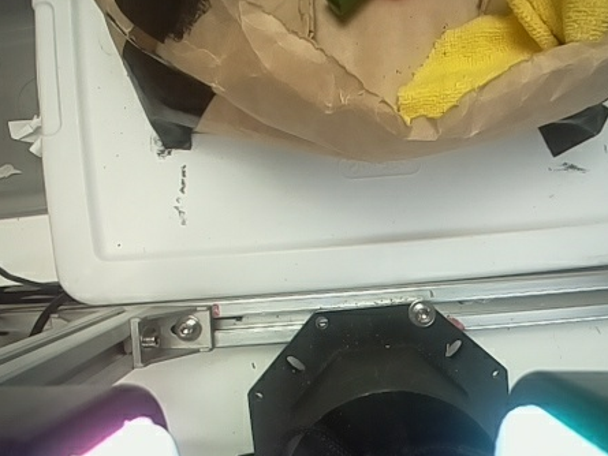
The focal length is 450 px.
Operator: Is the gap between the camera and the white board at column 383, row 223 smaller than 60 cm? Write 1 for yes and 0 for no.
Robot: 1
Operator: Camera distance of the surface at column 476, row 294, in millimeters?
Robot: 281 mm
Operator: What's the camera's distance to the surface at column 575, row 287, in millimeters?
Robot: 278 mm
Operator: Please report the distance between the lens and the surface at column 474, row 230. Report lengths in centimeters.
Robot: 28.3 cm
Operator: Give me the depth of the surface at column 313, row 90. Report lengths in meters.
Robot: 0.159 m
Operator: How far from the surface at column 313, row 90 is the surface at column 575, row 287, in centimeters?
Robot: 22.5 cm
